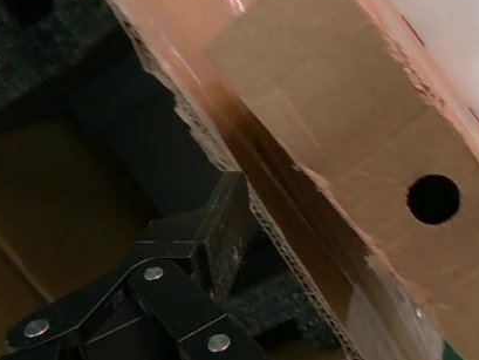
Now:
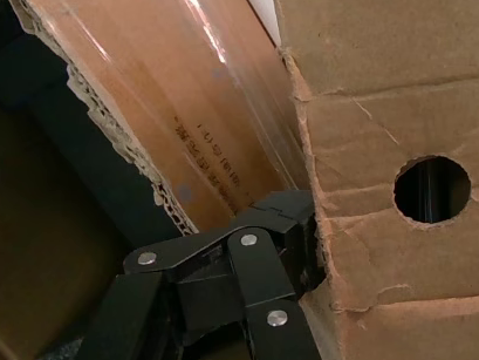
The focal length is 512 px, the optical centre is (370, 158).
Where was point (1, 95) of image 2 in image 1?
[82, 124]
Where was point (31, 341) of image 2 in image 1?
hidden
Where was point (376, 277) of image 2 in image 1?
[424, 251]
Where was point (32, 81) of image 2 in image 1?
[109, 111]
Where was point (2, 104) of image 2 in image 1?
[83, 132]
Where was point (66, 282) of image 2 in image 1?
hidden
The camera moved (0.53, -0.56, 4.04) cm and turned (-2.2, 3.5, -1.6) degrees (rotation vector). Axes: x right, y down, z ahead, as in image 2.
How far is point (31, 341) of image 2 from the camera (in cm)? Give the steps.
In image 1: hidden, so can't triangulate
Depth ≈ 40.5 cm
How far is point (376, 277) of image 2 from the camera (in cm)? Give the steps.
In image 1: (424, 251)
Lens distortion: small
Corrected for the turn = (424, 251) rotated by (2.2, -3.5, 1.6) degrees = (390, 231)
Parallax in y = 231 - 277 = -46 px
Pixels from centre = 231 - 158 = 73 px
Depth = (focal length · move down - pixels from centre · move ahead) / parallax = (512 · (-0.56) - 73 · 4.04) / (-46) = (-286.72 - 294.92) / (-46) = -581.64 / (-46) = 12.6 cm
